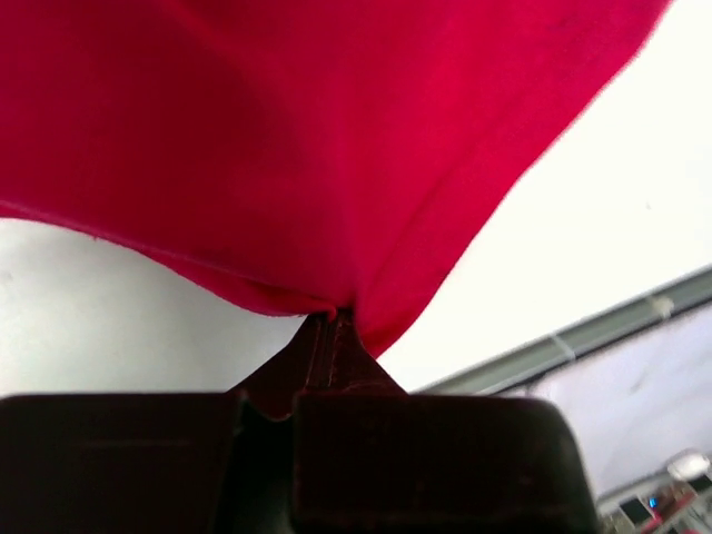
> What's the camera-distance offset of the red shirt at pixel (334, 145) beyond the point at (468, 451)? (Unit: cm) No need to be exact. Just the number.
9
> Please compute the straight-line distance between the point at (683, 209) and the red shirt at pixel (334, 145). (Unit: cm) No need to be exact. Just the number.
17
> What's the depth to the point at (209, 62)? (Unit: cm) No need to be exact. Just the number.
10
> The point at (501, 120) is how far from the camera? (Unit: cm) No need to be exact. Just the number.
13
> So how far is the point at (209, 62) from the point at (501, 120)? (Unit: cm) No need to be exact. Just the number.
8
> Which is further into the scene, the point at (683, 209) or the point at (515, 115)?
point at (683, 209)
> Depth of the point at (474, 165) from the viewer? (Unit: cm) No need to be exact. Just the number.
14
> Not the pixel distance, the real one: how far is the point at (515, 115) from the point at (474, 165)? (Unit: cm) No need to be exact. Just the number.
2
